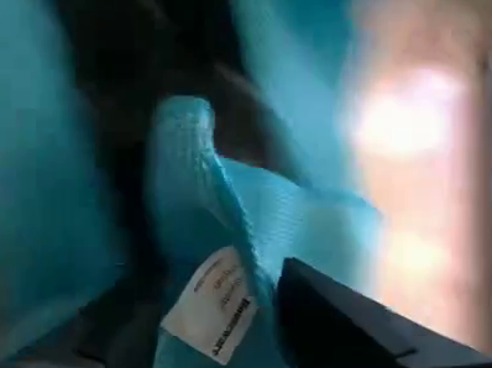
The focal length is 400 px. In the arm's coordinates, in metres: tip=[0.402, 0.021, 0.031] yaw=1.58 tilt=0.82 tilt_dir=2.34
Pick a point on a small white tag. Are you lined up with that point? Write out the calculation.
Small white tag: pixel (209, 317)
Spot straight below the gripper: (232, 278)
Error right in the picture ≈ -0.011 m
Error up in the picture ≈ -0.009 m
Picture right, in the arm's axes = (cos(yaw), sin(yaw)) = (cos(1.58), sin(1.58)) = (-0.009, 1.000)
Picture up, in the arm's axes = (-sin(yaw), cos(yaw)) = (-1.000, -0.009)
Move = error right × picture right + error up × picture up = -0.011 × (-0.009, 1.000) + (-0.009) × (-1.000, -0.009) = (0.009, -0.011) m
Goal = tip + move = (0.402, 0.021) + (0.009, -0.011) = (0.411, 0.010) m
Distance to move = √(0.009² + (-0.011)²) = 0.014 m
Lined up (within 0.02 m)? 0.014 < 0.02, so yes
